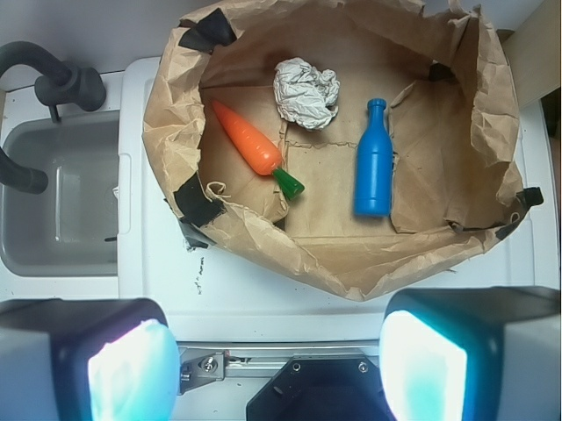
I'd like to know the distance between the crumpled white paper ball at [305, 90] and the dark faucet at [61, 83].
a. 8.8 cm
b. 24.6 cm
c. 14.7 cm
Answer: b
Measure the width of the blue bottle from the image.
a. 3.1 cm
b. 1.6 cm
Answer: a
Hey, how wide's the crumpled white paper ball?
a. 5.8 cm
b. 2.8 cm
c. 4.0 cm
Answer: a
The blue bottle: how long?
a. 10.9 cm
b. 6.1 cm
Answer: a
I'd like to know which is nearer the camera: the blue bottle or the brown paper bag.
a. the brown paper bag
b. the blue bottle
Answer: a
Tell me the distance between the brown paper bag at [176, 114] and the blue bottle at [374, 162].
a. 6.8 cm
b. 17.0 cm
c. 10.7 cm
d. 26.9 cm
Answer: b
